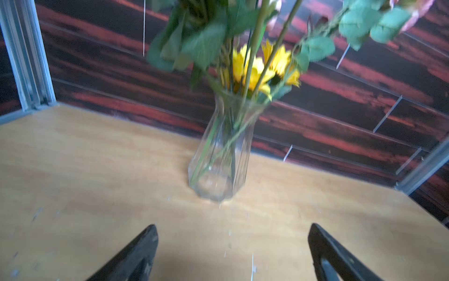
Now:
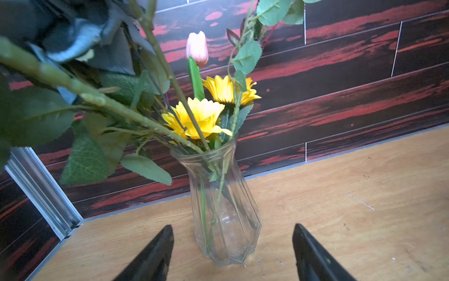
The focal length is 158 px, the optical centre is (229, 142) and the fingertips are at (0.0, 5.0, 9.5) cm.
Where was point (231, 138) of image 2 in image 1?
[266, 103]
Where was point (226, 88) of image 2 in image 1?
[283, 62]
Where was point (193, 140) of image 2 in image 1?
[240, 84]
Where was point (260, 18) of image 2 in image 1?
[340, 26]
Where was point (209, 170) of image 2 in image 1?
[237, 116]
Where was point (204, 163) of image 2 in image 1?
[237, 108]
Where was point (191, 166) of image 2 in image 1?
[225, 103]
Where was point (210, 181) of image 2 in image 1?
[232, 126]
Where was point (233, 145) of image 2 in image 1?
[262, 110]
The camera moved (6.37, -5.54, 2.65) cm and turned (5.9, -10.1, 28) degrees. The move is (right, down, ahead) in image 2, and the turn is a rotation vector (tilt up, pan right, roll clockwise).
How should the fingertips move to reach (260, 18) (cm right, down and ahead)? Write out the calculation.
In image 1: (340, 26)
Lens distortion: small, but non-square pixels can throw off triangulation
Depth: about 15.9 cm
Right of the camera: about 3.1 cm
Down from the camera: about -11.7 cm
From the fingertips = (right, down, depth) - fingertips = (3.1, -11.7, 15.9) - (0.0, 5.0, 9.5) = (3.1, -16.7, 6.4) cm
Between the fingers? no
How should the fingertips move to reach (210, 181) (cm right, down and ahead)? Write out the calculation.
In image 1: (232, 126)
Lens distortion: small
Corrected for the turn = (232, 126) rotated by (-5.9, 10.1, -28) degrees = (255, 135)
Parallax in y = 135 - 181 = -46 px
Pixels from centre = 135 - 142 = -7 px
Depth = (focal length * move down - pixels from centre * move ahead) / parallax = (158 * (-5.54) - (-7) * 2.65) / (-46) = (-875.32 - (-18.55)) / (-46) = -856.77 / (-46) = 18.6 cm
Right of the camera: about -2.3 cm
Down from the camera: about 4.3 cm
From the fingertips = (right, down, depth) - fingertips = (-2.3, 4.3, 18.6) - (0.0, 5.0, 9.5) = (-2.3, -0.7, 9.1) cm
Between the fingers? no
